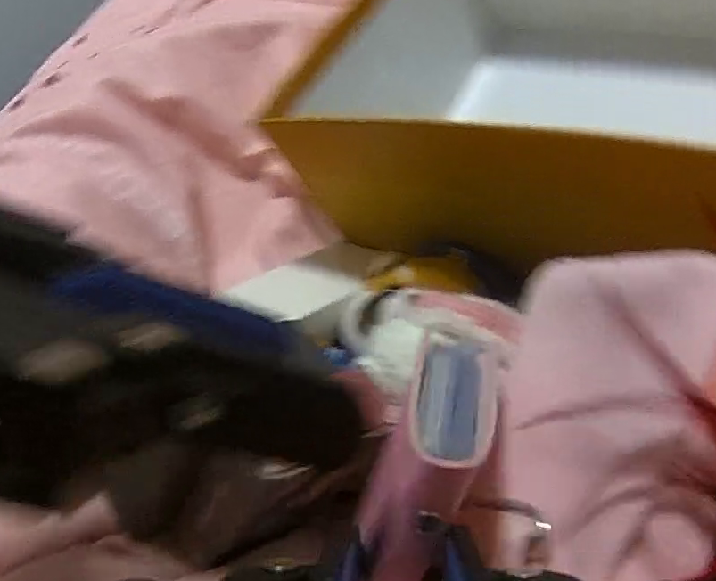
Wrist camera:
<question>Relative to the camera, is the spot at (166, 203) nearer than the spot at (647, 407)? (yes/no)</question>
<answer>no</answer>
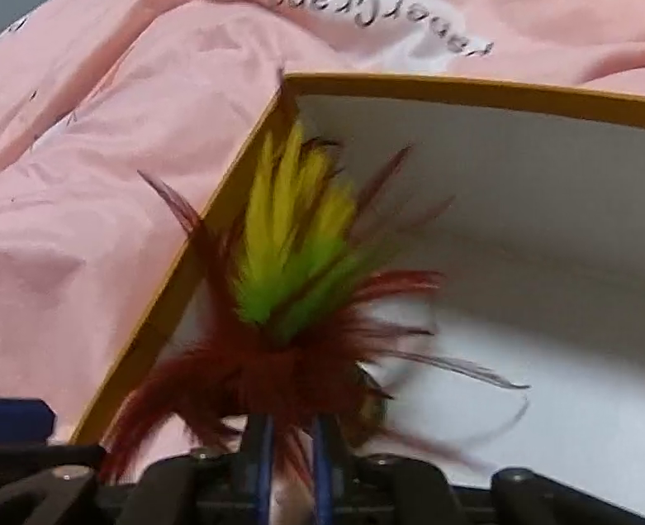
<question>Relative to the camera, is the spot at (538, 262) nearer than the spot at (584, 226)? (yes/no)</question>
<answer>no</answer>
